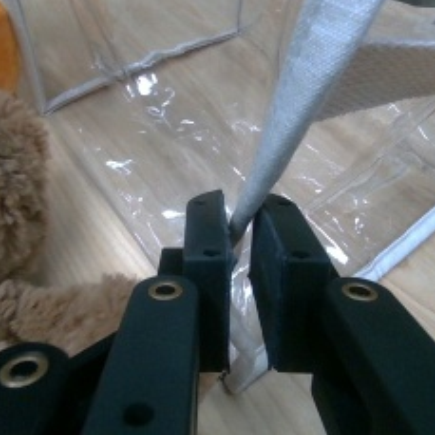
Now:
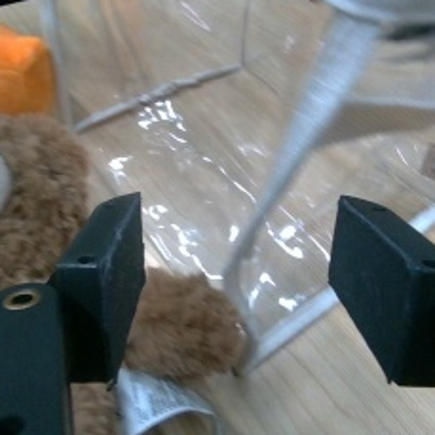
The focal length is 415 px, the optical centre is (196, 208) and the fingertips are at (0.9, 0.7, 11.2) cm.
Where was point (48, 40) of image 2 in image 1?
[7, 2]
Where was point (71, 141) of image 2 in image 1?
[26, 118]
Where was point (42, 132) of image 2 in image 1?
out of view
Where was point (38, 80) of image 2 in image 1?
out of view
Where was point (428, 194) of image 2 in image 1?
out of view
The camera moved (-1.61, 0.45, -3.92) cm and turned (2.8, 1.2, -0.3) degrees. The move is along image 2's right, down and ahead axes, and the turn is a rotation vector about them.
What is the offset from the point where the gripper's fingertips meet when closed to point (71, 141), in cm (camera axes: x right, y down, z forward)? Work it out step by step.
Same point in image 1: (26, 118)
Lens distortion: small
Without the rotation = (26, 118) rotated by (-2.8, -1.2, 0.3) degrees = (18, 137)
Disparity in x = 18 - 71 = -53 px
Pixels from centre = 18 - 196 = -178 px
Depth = (focal length * move right - pixels from centre * move ahead) / disparity = (415 * (-1.61) - (-178) * (-3.92)) / (-53) = (-668.15 - 697.76) / (-53) = -1365.91 / (-53) = 25.8 cm
Right of the camera = (x - centre x) * depth / focal length = (71 - 196) * 25.8 / 415 = -7.8 cm
Down from the camera = (y - centre y) * depth / focal length = (141 - 208) * 25.8 / 415 = -4.2 cm
Offset = (right, down, depth) - fingertips = (-7.8, -4.2, 25.8) - (0.9, 0.7, 11.2) = (-8.7, -4.9, 14.6) cm
Is that point where the fingertips would close? no
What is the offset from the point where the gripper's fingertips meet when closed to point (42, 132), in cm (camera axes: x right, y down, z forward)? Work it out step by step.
Same point in image 1: out of view, so can't triangulate
Estimated depth: about 24.9 cm
Right of the camera = (x - centre x) * depth / focal length = (42 - 196) * 24.9 / 415 = -9.2 cm
Down from the camera = (y - centre y) * depth / focal length = (132 - 208) * 24.9 / 415 = -4.6 cm
Offset = (right, down, depth) - fingertips = (-9.2, -4.6, 24.9) - (0.9, 0.7, 11.2) = (-10.1, -5.3, 13.7) cm
Is that point where the fingertips would close? no
